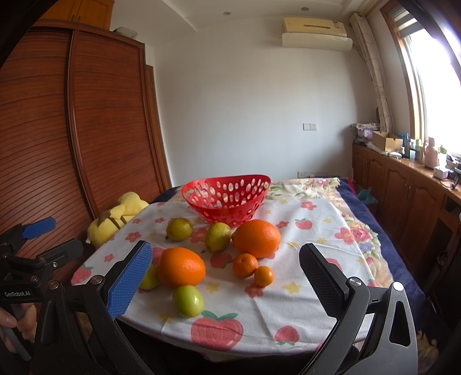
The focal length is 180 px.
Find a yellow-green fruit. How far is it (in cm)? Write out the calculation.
Pixel: (218, 234)
Edges: (213, 252), (221, 222)
Span in the image = √((221 − 213)² + (252 − 222)²) = 31 px
Actual span ≈ 6.6 cm
Depth = focal length × actual span / span in the image = 180 × 6.6 / 31 = 38.3 cm
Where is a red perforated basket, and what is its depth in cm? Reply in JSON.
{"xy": [231, 201], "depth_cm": 58.0}
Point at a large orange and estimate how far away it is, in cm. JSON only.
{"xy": [180, 266], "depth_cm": 26.0}
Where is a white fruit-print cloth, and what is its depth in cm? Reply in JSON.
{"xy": [245, 319], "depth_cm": 21.7}
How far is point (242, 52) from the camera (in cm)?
167.8
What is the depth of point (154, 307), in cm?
24.6
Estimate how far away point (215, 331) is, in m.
0.202
